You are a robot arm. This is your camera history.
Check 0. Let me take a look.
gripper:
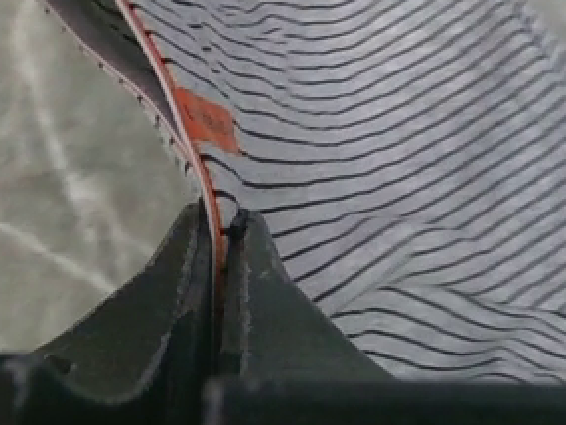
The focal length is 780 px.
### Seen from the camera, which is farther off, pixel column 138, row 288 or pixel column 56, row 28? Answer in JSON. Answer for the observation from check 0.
{"value": "pixel column 56, row 28"}

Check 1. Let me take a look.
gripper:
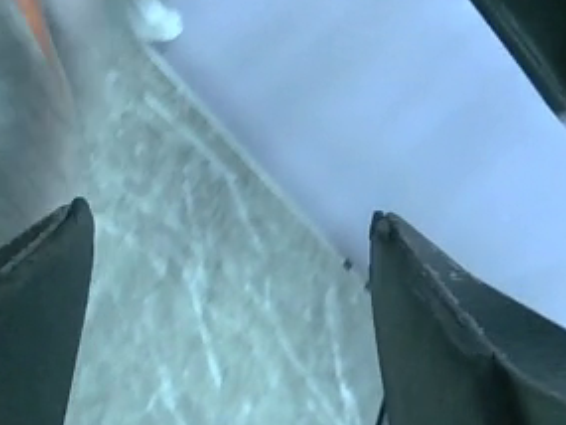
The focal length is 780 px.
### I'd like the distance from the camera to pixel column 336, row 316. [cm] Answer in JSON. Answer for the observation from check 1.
{"value_cm": 65.9}

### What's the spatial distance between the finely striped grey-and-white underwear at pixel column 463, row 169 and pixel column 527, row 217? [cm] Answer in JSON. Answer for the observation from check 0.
{"value_cm": 2.8}

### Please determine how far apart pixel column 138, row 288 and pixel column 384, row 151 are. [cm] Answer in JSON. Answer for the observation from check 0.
{"value_cm": 19.4}

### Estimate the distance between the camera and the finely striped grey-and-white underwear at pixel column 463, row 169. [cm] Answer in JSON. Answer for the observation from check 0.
{"value_cm": 28.4}

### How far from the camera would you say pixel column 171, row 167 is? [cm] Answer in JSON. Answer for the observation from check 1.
{"value_cm": 59.3}

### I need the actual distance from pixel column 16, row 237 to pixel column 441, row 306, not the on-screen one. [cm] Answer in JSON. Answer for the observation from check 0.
{"value_cm": 16.4}

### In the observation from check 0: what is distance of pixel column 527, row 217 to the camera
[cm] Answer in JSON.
{"value_cm": 27.9}

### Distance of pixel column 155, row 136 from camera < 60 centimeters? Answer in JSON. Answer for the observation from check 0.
{"value": true}

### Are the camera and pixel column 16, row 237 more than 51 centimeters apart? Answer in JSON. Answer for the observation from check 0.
{"value": false}

